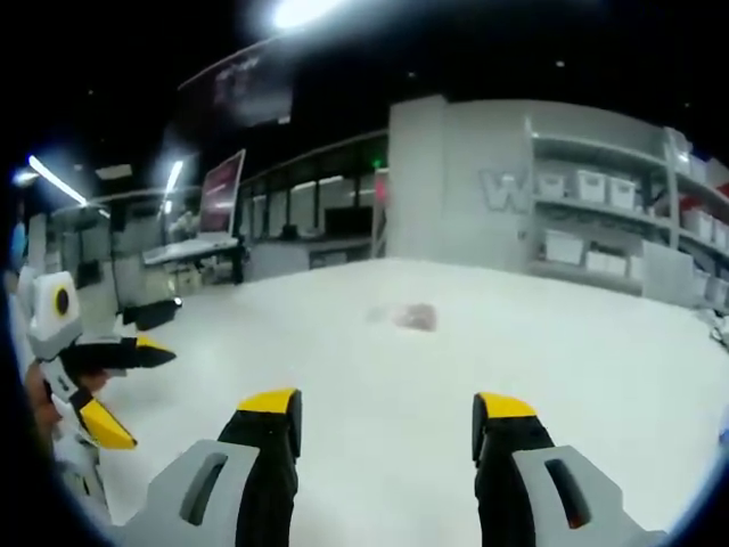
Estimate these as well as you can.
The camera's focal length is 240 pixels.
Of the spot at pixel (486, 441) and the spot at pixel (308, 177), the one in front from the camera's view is the spot at pixel (486, 441).
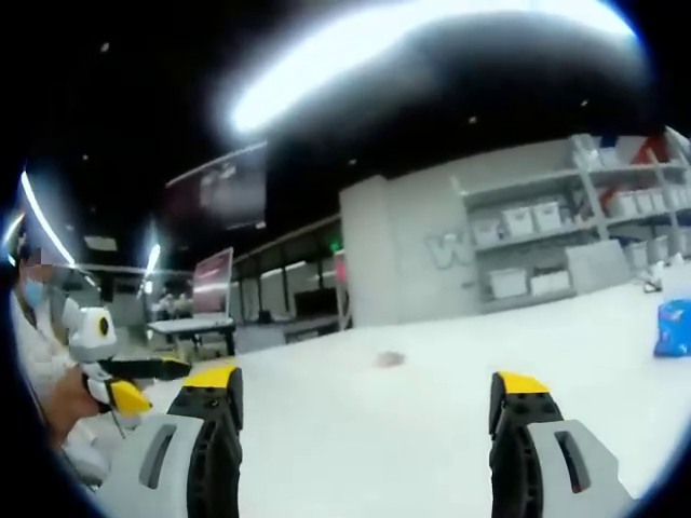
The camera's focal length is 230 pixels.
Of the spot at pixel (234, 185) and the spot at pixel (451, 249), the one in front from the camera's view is the spot at pixel (234, 185).
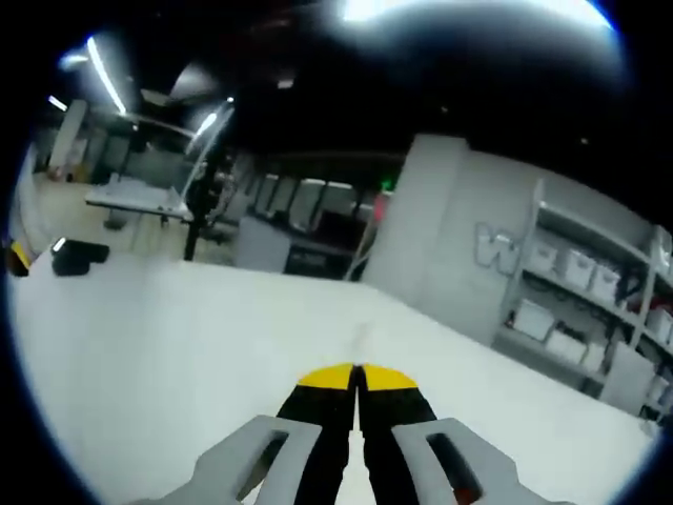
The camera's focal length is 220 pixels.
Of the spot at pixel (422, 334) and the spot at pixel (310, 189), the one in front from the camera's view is the spot at pixel (422, 334).
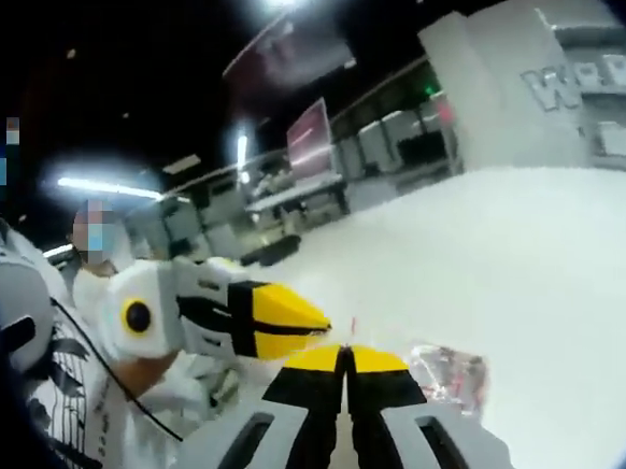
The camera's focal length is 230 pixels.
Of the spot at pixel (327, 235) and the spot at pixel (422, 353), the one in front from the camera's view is the spot at pixel (422, 353).
